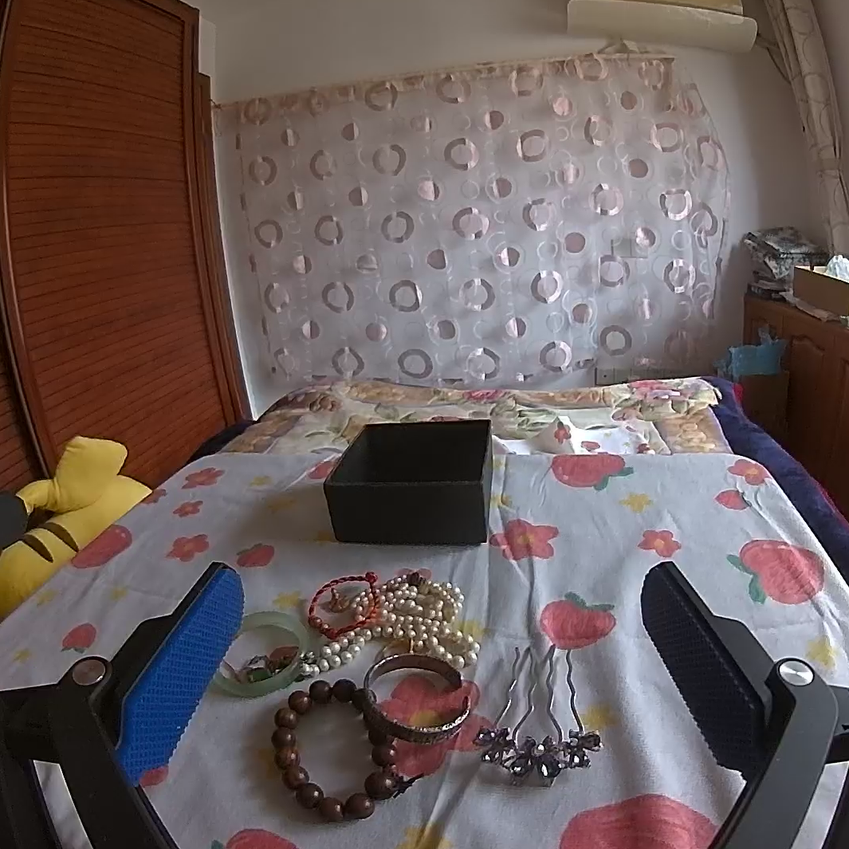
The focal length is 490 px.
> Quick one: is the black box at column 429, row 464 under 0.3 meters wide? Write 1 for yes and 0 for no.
1
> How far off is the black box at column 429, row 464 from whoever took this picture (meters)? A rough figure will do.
The black box at column 429, row 464 sits about 0.49 meters away.
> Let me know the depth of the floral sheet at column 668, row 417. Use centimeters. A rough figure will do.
Close to 122 centimeters.
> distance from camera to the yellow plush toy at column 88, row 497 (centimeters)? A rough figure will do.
The depth is 65 centimeters.
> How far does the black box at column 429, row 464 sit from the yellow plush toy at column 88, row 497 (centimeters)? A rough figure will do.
Roughly 60 centimeters.
